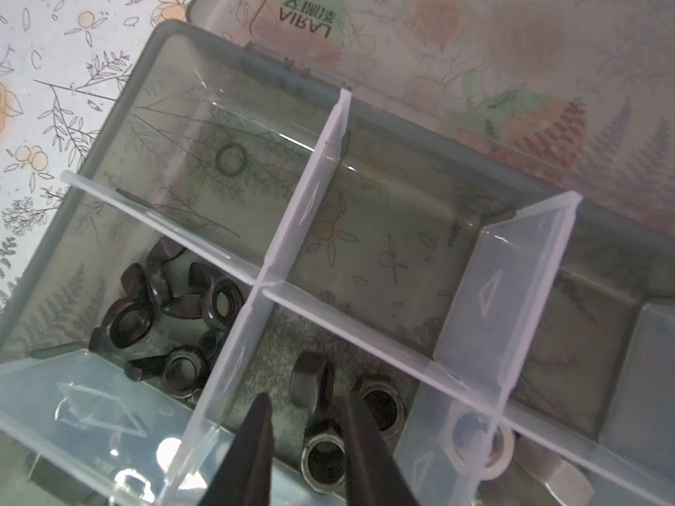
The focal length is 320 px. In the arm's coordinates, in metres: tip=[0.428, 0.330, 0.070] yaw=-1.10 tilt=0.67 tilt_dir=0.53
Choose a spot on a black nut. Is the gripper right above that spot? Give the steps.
Black nut: at (375, 387)
Going straight down, the gripper lands at: (310, 373)
Error right in the image ≈ 0.026 m
Error up in the image ≈ -0.003 m
Image right, in the arm's axes = (cos(yaw), sin(yaw)) = (cos(-1.10), sin(-1.10)) = (0.454, -0.891)
Image up, in the arm's axes = (-sin(yaw), cos(yaw)) = (0.891, 0.454)
Move = error right * image right + error up * image up = 0.026 * (0.454, -0.891) + (-0.003) * (0.891, 0.454) = (0.009, -0.025) m
Goal = tip + move = (0.428, 0.330) + (0.009, -0.025) = (0.437, 0.305) m
Distance to move = sqrt(0.009^2 + (-0.025)^2) = 0.027 m
Lined up (within 0.02 m)? 0.027 >= 0.02, so no
